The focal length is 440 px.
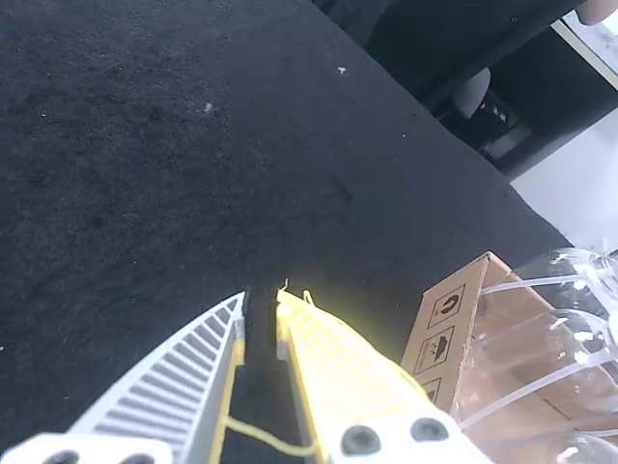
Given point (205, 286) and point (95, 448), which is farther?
point (205, 286)

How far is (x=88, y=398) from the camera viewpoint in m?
0.169

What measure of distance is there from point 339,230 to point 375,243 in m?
0.029

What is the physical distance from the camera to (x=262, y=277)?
23.6cm

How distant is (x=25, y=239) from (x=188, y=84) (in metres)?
0.145

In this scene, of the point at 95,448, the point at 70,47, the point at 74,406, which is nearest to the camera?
the point at 95,448

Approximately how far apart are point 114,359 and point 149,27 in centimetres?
22.1

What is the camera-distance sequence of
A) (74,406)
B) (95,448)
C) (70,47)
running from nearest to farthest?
(95,448) → (74,406) → (70,47)

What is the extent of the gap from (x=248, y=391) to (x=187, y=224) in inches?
3.50

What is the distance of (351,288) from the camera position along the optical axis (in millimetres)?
264

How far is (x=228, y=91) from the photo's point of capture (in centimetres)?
30.1

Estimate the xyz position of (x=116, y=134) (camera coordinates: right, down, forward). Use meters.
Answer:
(-0.097, -0.049, 0.238)

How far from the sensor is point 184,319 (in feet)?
0.666

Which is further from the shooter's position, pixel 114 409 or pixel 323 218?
pixel 323 218

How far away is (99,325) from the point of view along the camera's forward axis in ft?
0.602

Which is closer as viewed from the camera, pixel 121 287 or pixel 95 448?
pixel 95 448

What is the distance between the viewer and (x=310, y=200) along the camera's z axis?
28.6 centimetres

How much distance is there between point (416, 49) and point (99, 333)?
0.561 meters

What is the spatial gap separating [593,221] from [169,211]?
56.92 inches

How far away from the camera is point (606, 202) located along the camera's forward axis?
50.30 inches

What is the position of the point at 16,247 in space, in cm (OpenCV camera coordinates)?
(-11.7, 0.9, 18.5)

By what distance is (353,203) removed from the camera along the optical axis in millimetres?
305

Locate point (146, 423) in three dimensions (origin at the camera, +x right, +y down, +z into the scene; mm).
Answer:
(-27, 36, 80)
